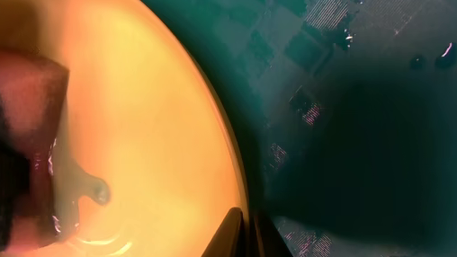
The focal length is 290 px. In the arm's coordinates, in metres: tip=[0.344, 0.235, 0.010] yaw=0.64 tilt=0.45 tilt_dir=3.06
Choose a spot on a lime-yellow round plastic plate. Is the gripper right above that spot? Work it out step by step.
Lime-yellow round plastic plate: at (44, 7)
Spot straight below the gripper: (257, 208)
Offset right in the image ≈ -0.098 m
Offset up in the image ≈ 0.078 m
Image right, in the arm's axes = (cos(yaw), sin(yaw)) = (cos(0.64), sin(0.64)) = (0.802, 0.597)
Image up, in the arm's axes = (-sin(yaw), cos(yaw)) = (-0.597, 0.802)
Move = offset right × image right + offset up × image up = -0.098 × (0.802, 0.597) + 0.078 × (-0.597, 0.802) = (-0.125, 0.004) m
Target = tip + move = (0.344, 0.235) + (-0.125, 0.004) = (0.219, 0.239) m
Length of the move = √((-0.125)² + 0.004²) = 0.125 m
Lined up (within 0.02 m)? 0.125 ≥ 0.02, so no
